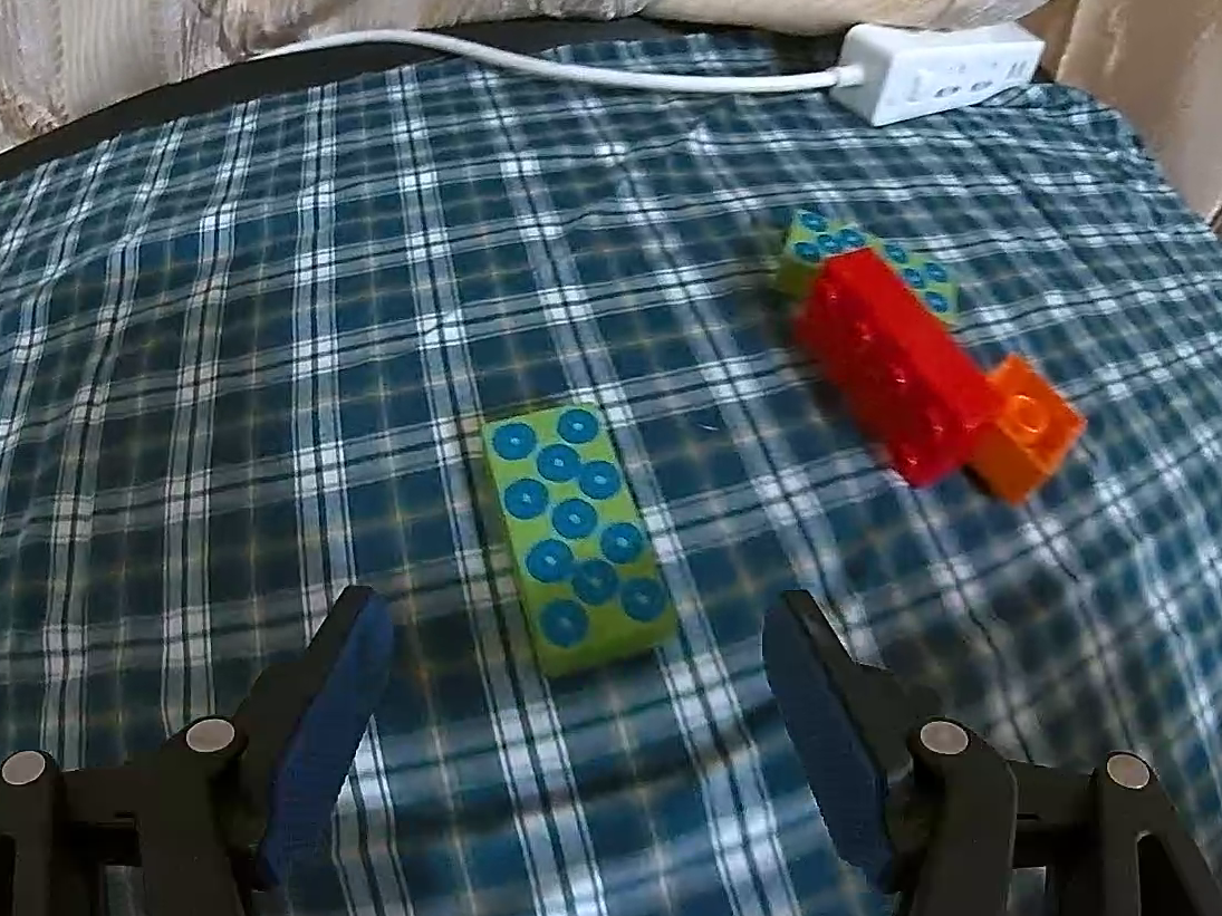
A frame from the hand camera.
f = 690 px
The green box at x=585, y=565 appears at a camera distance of 14.4 cm.
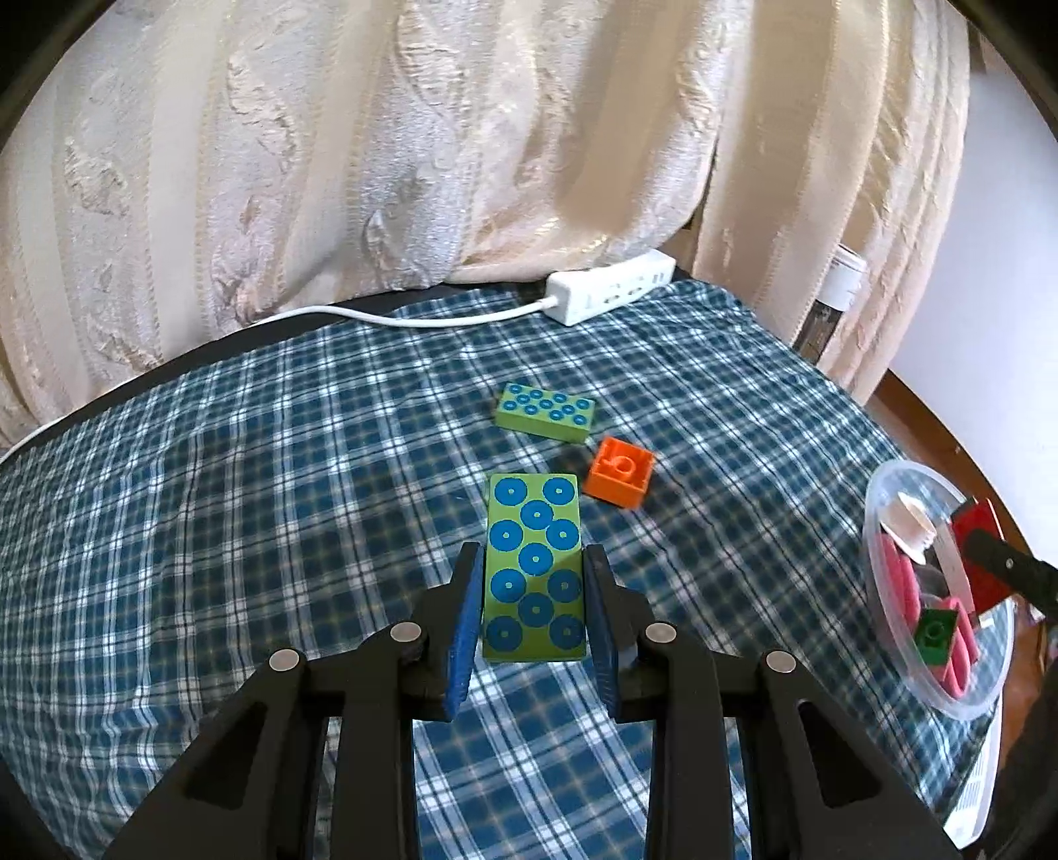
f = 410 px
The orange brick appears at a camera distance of 22.4 cm.
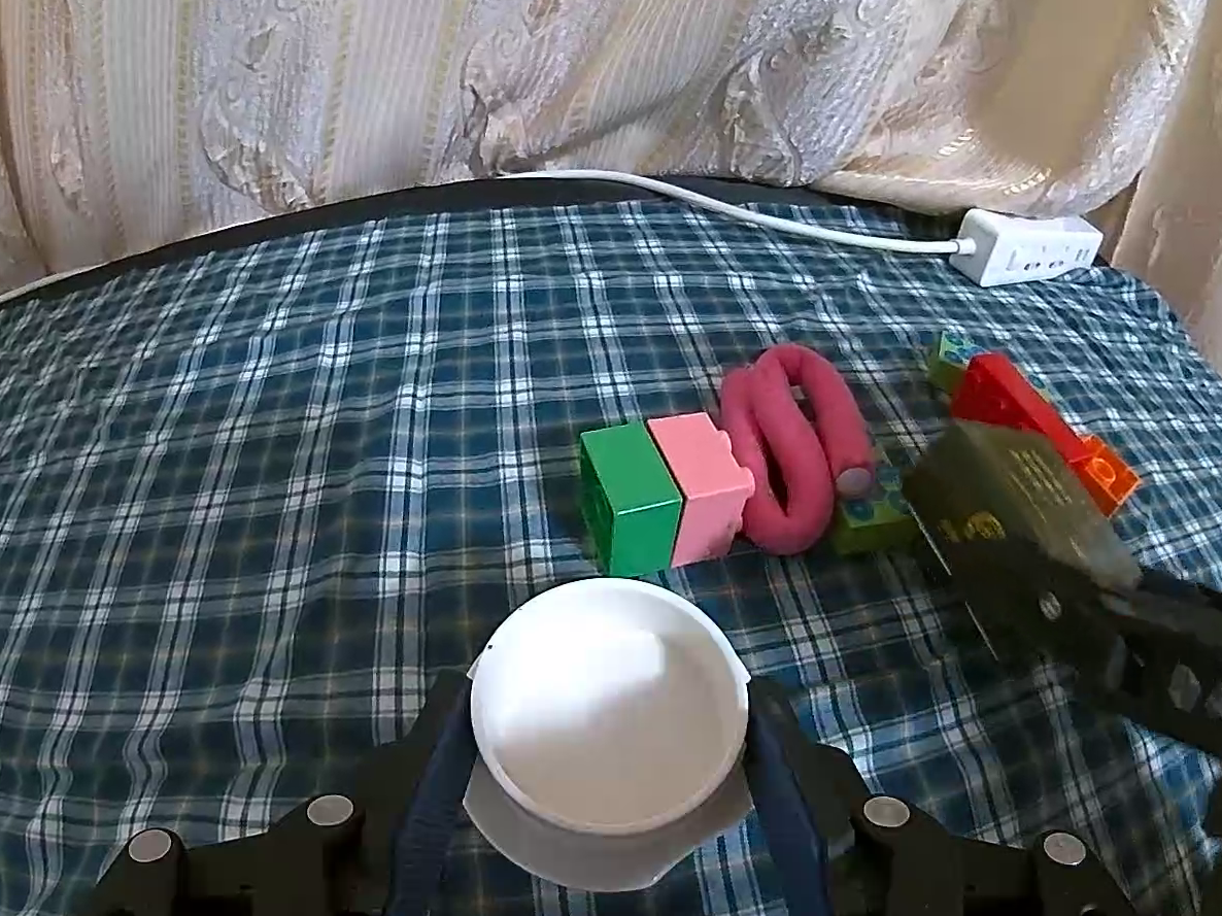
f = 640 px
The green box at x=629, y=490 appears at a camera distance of 16.6 cm.
